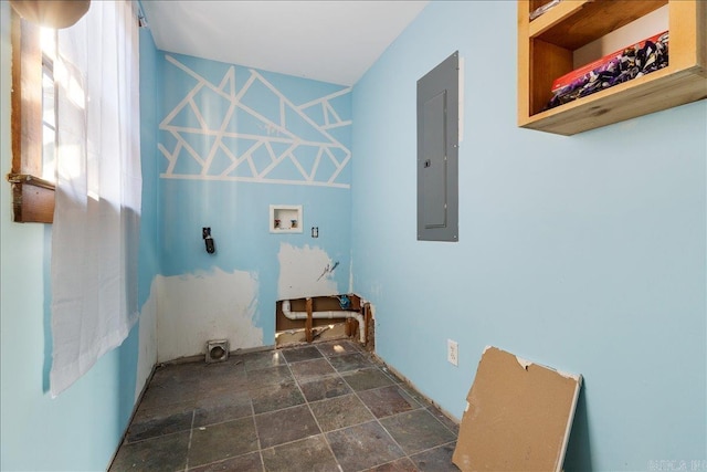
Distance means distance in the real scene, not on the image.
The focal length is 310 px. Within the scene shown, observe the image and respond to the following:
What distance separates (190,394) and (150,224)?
1184 millimetres

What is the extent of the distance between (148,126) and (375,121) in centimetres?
169

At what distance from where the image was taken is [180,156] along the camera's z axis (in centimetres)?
246

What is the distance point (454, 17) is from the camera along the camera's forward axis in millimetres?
1664

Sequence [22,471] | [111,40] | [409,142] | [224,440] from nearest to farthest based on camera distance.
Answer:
1. [22,471]
2. [111,40]
3. [224,440]
4. [409,142]

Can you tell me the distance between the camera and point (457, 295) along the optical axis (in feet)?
5.47

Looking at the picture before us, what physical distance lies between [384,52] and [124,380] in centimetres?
273

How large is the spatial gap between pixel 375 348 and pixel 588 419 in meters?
1.63

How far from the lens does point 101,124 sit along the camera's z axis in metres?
1.11

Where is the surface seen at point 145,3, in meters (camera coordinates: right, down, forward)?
(-1.30, -1.44, 1.90)

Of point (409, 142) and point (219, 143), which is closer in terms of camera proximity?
point (409, 142)

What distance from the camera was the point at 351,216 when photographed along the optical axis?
3018 mm

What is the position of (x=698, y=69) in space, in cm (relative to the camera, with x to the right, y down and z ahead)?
(76, -37, 67)

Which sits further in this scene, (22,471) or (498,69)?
(498,69)

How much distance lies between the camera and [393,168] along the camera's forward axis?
90.7 inches

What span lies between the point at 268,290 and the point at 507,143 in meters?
2.20

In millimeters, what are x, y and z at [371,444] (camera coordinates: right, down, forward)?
(89, 1025, 1499)

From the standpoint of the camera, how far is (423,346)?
1.94 meters

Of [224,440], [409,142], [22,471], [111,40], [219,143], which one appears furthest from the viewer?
[219,143]

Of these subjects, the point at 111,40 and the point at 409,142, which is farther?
the point at 409,142

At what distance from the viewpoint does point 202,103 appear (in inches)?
99.3

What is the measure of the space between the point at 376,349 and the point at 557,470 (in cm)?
157

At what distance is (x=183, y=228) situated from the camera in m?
2.49
